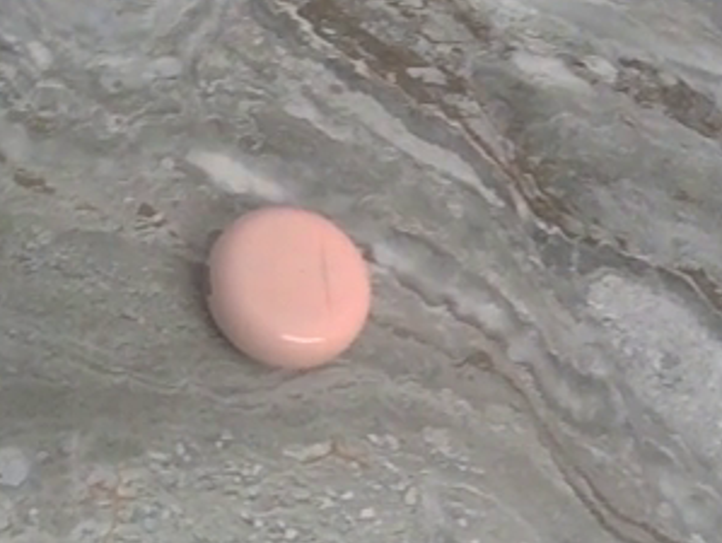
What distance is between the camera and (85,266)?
26.8cm

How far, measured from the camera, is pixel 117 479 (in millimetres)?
246

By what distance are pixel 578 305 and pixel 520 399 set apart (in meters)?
0.05

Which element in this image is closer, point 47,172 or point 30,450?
point 30,450

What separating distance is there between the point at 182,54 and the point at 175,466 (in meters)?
0.14

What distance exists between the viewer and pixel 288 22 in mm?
342

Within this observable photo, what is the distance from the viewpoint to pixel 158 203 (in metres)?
0.29

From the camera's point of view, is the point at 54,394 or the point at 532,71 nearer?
the point at 54,394

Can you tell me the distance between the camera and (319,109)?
1.084 ft

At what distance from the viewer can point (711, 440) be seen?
1.130 feet

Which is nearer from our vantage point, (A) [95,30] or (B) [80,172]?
(B) [80,172]

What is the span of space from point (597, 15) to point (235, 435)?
26.8cm

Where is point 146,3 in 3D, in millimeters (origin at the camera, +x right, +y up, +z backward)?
(-72, 90, -317)

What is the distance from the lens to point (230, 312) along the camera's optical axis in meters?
0.27

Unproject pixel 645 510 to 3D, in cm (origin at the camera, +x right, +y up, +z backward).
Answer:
(9.6, -8.0, -31.8)

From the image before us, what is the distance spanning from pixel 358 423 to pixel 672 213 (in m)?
0.18

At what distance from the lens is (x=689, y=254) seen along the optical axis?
1.255 feet

